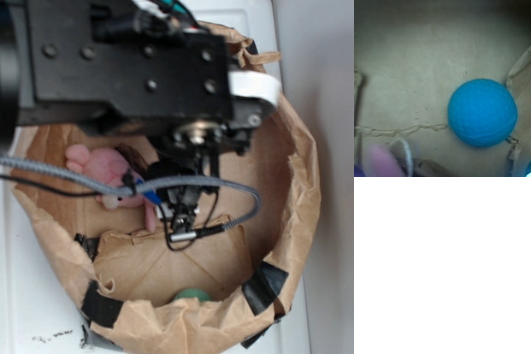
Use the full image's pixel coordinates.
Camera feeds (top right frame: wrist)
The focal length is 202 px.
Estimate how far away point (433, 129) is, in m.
0.140
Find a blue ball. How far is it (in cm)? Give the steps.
Pixel: (483, 112)
Edge pixels: (447, 113), (517, 113)
Apparent size = 517 − 447 = 70 px
Real size ≈ 4.0 cm
Distance = focal length × real size ÷ apparent size = 202 × 4.0 ÷ 70 = 11.5 cm
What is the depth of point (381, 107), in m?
0.137
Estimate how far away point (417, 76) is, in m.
0.138
